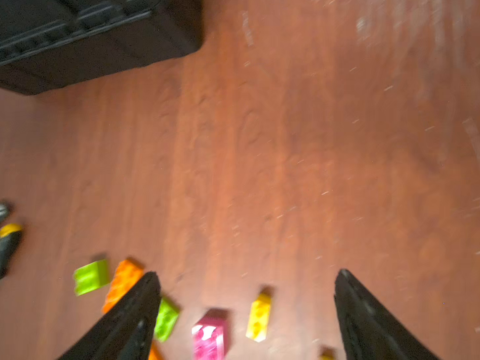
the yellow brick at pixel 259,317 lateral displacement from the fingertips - 0.4 in right
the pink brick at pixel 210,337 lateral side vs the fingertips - left
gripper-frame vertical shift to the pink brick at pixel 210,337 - 6.8 in down
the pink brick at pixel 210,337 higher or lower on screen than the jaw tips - lower
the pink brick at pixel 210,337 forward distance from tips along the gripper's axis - 2.7 in
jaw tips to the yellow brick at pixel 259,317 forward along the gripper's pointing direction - 3.0 in
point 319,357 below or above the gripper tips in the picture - below
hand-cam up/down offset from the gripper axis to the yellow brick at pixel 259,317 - 6.0 in down
